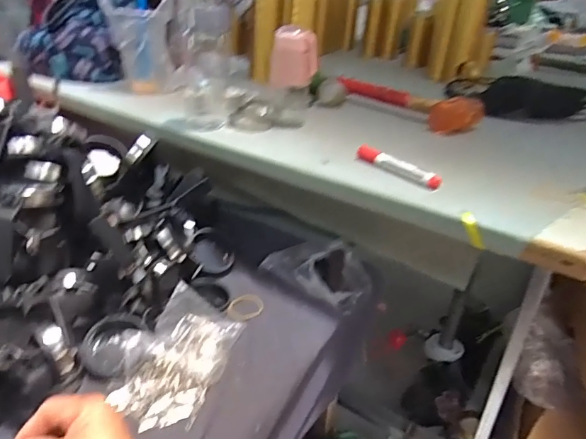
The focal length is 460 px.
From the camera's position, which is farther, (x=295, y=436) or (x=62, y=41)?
(x=62, y=41)

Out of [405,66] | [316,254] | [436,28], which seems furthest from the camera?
[405,66]

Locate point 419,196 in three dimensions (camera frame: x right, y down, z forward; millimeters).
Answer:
(177, -32, 659)

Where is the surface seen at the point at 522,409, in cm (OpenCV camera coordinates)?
(41.2, 34.2, 85.3)

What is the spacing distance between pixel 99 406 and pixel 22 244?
0.219 metres

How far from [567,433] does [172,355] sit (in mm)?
645

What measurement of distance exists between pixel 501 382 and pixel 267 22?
848 millimetres

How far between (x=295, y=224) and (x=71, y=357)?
1.488 ft

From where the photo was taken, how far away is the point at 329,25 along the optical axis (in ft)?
5.865

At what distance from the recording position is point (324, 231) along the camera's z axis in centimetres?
80.7

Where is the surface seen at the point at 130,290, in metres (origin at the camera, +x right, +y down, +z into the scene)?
(-0.206, 0.090, 0.576)

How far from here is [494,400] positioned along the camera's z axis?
76.3cm

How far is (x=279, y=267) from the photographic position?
2.225 ft

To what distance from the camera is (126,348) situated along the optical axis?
1.637 ft

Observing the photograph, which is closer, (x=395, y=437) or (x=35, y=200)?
(x=35, y=200)

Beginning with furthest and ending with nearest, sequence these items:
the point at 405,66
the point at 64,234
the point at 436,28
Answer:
the point at 405,66 → the point at 436,28 → the point at 64,234

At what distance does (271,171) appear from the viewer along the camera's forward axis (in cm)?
61.6

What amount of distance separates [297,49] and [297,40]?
0.50 inches

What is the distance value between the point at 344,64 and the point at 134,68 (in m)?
1.097

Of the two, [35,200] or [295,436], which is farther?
[295,436]

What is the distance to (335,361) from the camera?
2.152 ft

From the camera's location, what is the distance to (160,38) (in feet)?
2.941

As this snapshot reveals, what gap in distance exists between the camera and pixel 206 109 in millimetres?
637
